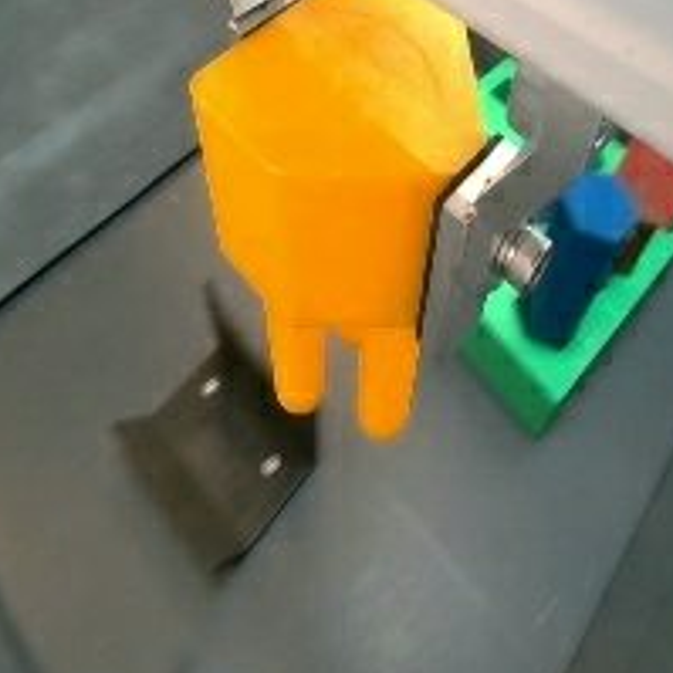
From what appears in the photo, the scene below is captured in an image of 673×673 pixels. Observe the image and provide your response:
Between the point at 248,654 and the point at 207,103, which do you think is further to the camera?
the point at 248,654

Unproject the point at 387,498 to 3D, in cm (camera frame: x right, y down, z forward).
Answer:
(4.0, 9.7, 42.0)

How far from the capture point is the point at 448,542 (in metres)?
0.406

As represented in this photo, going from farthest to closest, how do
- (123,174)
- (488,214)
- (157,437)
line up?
(123,174) → (157,437) → (488,214)

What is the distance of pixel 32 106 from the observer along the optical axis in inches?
19.32

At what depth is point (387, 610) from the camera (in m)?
0.384

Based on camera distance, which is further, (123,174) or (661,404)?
(123,174)

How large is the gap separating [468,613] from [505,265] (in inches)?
12.82

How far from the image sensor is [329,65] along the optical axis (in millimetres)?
129

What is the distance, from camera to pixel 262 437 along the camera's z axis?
0.429 m

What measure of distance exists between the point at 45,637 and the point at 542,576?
0.364 metres

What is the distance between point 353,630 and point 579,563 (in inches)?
6.99

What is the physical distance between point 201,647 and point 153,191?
34.6cm

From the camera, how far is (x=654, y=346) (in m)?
0.485

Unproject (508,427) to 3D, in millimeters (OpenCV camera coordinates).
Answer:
(146, 58, 448)

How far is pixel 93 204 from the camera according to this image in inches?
20.43

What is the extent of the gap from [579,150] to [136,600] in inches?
15.18

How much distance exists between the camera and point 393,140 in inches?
4.60

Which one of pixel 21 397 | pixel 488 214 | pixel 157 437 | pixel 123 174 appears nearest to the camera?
pixel 488 214

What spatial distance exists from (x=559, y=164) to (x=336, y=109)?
0.051 m

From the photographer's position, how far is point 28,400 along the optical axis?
44.7 centimetres

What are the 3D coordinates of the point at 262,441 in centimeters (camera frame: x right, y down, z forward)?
(-6.0, 6.4, 42.9)

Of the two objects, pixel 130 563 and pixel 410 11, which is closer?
pixel 410 11
